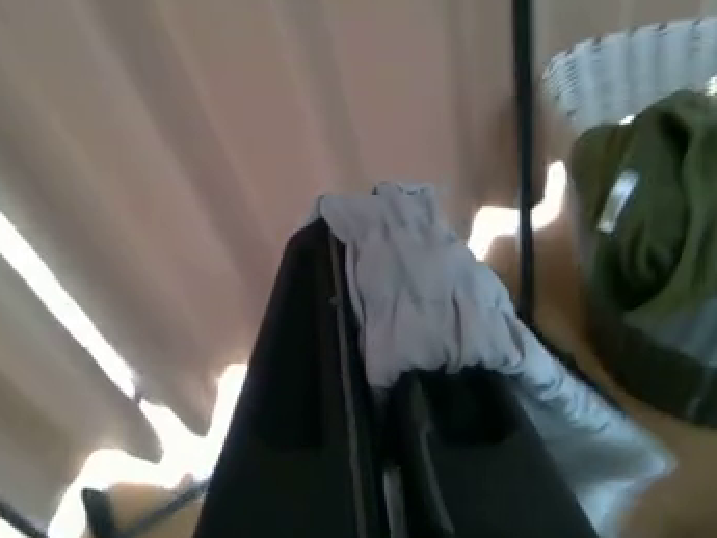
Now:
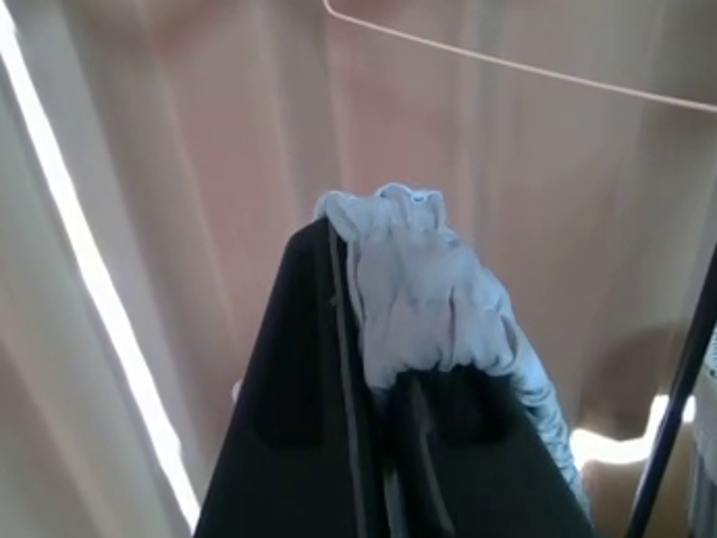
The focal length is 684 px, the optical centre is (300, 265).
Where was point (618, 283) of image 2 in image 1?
[470, 41]
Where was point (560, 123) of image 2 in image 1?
out of view
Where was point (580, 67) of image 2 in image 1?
out of view
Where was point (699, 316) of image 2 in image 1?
[512, 32]
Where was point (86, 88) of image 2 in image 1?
out of view
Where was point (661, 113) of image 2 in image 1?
out of view
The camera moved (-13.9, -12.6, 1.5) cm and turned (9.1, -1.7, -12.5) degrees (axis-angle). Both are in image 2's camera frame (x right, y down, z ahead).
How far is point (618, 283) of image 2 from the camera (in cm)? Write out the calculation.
Match in image 1: (470, 41)
Lens distortion: small
With the camera's turn undone = (470, 41) rotated by (-9.1, 1.7, 12.5) degrees = (517, 197)
Parallax in x = 517 - 618 = -101 px
Pixels from centre = 517 - 300 = 217 px
Depth = (focal length * move right - pixels from centre * move ahead) / parallax = (684 * (-13.9) - 217 * 1.5) / (-101) = (-9507.6 - 325.5) / (-101) = -9833.1 / (-101) = 97.4 cm
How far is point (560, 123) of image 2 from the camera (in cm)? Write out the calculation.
Match in image 1: out of view, so can't triangulate
Depth by eye: about 76.2 cm
